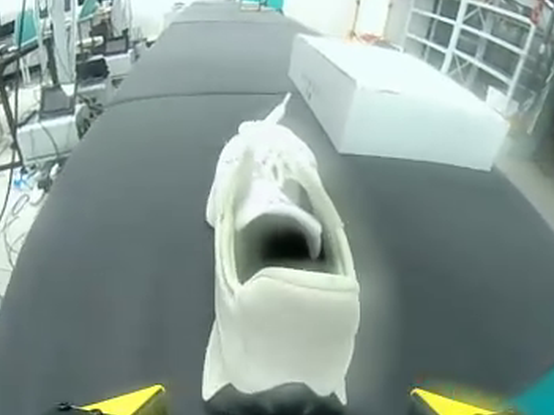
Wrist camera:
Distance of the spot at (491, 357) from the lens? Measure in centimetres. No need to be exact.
about 22 cm
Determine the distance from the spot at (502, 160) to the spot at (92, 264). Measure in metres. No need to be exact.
about 3.39 m
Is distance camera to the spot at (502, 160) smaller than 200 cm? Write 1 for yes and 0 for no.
0
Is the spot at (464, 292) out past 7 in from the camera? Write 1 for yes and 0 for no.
1
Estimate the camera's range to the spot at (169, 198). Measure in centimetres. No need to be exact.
about 34 cm
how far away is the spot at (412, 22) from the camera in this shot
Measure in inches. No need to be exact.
about 164 in
